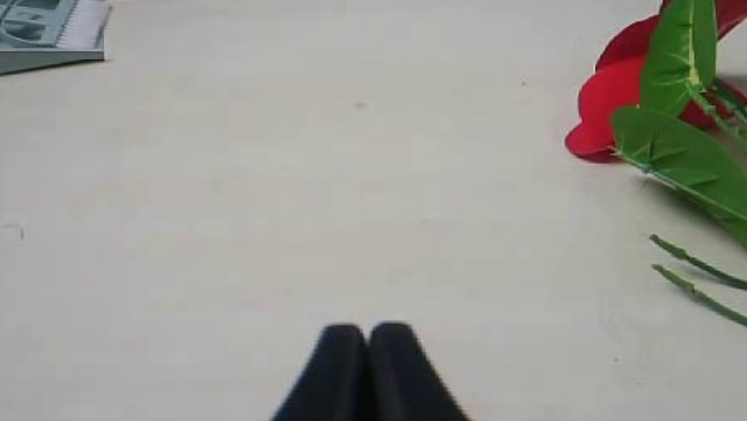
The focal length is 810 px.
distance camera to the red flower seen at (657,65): 398 mm
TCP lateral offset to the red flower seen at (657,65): 145 mm to the right
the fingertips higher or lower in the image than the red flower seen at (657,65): lower
